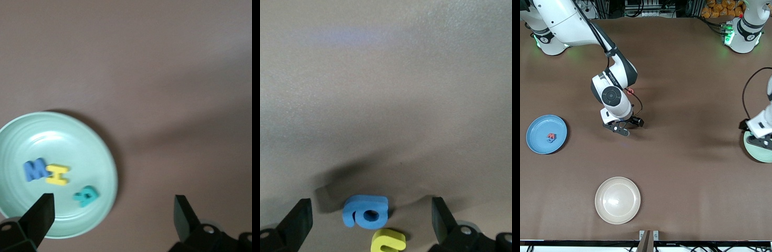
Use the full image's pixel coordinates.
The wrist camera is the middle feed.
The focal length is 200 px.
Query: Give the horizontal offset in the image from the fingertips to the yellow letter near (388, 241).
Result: Right by 0.5 inches.
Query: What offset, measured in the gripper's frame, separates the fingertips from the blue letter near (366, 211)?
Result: Left by 0.1 inches, down by 0.1 inches and back by 0.6 inches.
